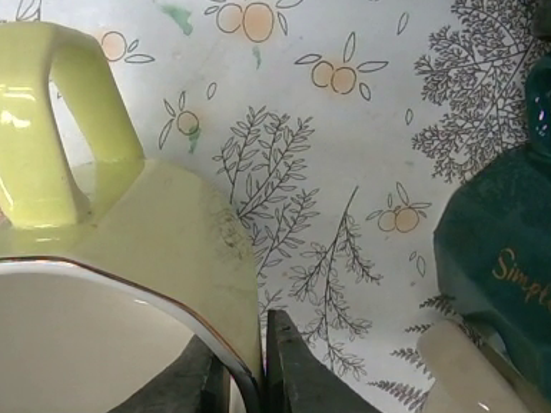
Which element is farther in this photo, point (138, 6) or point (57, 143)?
point (138, 6)

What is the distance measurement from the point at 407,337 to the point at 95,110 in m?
0.166

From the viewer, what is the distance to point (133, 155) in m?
0.163

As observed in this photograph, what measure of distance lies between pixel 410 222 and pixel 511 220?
0.046 meters

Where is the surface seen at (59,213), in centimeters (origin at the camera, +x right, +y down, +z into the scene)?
(-4.0, 0.1, 10.3)

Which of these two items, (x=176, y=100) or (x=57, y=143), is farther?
(x=176, y=100)

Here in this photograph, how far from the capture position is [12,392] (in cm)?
13.3

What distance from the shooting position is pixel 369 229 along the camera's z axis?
8.93 inches

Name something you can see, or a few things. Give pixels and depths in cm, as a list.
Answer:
- pale green mug (118, 259): 10.0 cm
- handle (39, 116): 9.5 cm

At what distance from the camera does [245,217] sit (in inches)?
8.70

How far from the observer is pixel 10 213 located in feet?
0.336

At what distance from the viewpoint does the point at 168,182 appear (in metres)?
0.157

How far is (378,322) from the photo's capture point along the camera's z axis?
240mm

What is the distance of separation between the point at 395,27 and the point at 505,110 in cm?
5.3

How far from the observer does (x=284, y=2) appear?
19.8 cm

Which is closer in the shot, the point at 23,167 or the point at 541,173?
the point at 23,167

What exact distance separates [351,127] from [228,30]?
2.23 inches

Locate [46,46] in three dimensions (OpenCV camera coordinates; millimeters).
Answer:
(-41, -28, 100)
